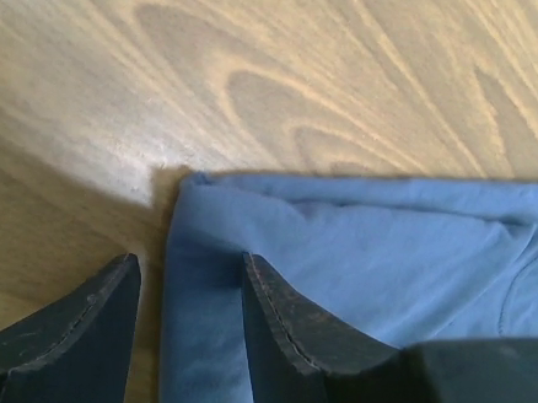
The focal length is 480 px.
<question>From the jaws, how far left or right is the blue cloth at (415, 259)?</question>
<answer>That's 10 cm right.</answer>
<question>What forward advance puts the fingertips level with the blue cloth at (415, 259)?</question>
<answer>3 cm from the fingertips.</answer>
